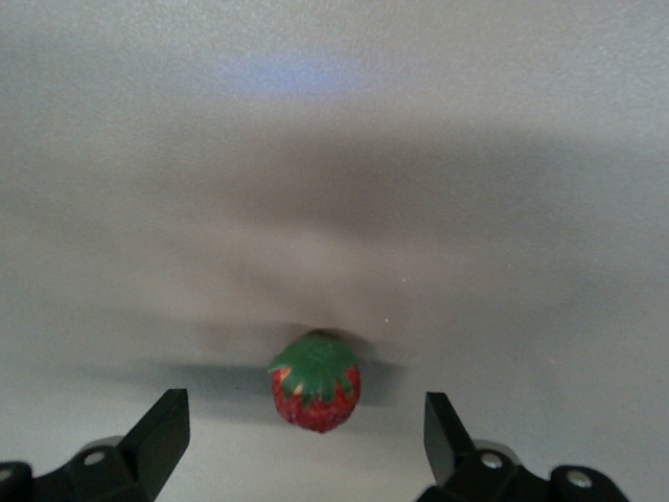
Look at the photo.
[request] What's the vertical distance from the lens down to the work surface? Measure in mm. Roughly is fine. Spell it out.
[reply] One hundred twenty-seven millimetres.
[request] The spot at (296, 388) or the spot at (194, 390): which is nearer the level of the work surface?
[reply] The spot at (194, 390).
